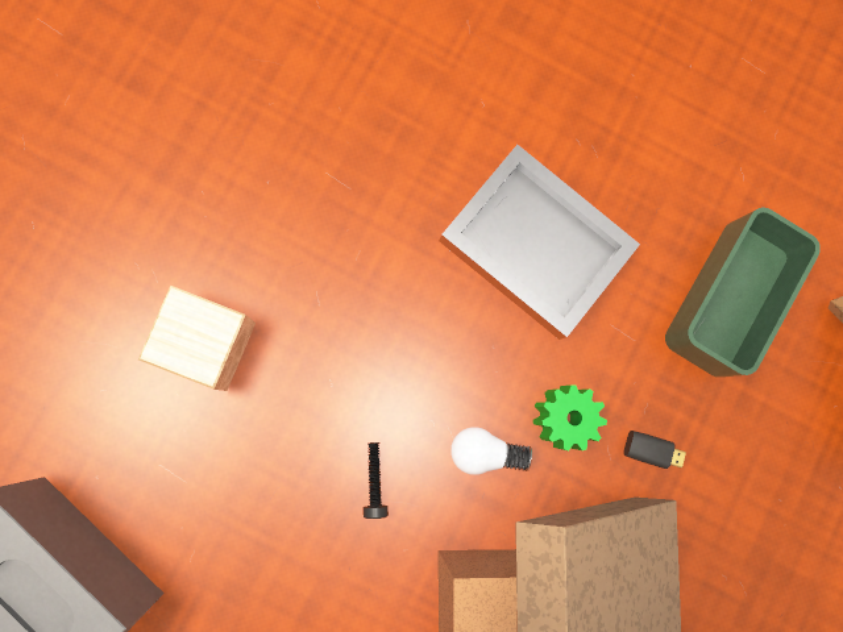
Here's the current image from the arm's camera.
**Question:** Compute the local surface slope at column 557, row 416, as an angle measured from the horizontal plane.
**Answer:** 0°

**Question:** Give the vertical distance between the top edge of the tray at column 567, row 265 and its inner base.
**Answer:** 8 mm

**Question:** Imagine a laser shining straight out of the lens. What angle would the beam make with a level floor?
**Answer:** 82°

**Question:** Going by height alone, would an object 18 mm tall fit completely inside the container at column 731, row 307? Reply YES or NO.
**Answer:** YES

